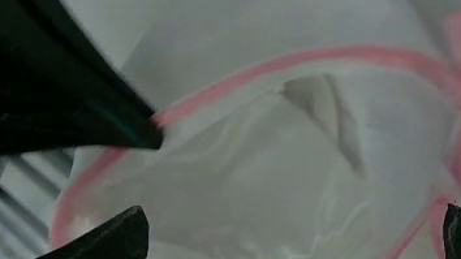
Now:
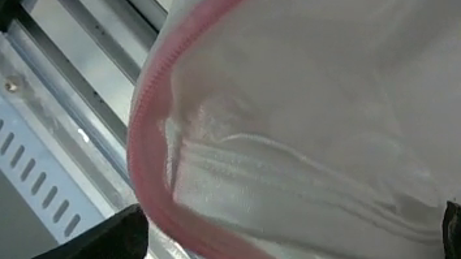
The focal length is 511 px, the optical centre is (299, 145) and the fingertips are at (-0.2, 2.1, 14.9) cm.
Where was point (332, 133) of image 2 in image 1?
[187, 228]
